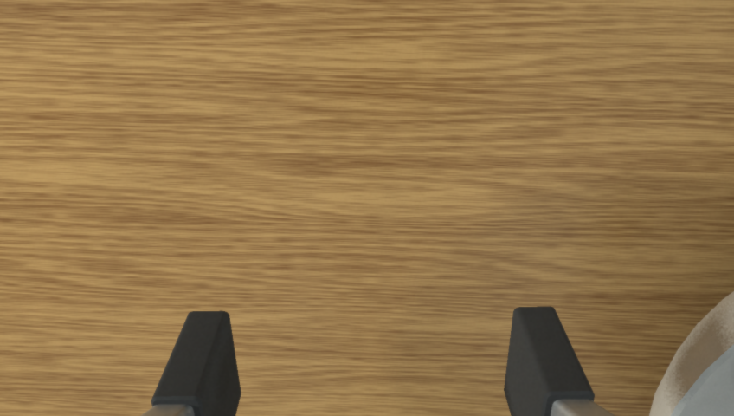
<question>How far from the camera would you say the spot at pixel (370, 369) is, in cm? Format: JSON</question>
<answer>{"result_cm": 28.5}</answer>
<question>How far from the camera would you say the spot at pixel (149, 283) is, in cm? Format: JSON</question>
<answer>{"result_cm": 26.7}</answer>
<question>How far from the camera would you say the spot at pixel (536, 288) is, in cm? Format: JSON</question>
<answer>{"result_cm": 26.0}</answer>
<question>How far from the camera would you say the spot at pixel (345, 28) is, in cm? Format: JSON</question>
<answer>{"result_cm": 21.3}</answer>
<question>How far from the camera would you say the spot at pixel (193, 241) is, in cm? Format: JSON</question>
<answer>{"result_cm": 25.6}</answer>
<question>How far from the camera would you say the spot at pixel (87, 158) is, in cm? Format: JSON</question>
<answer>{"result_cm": 24.0}</answer>
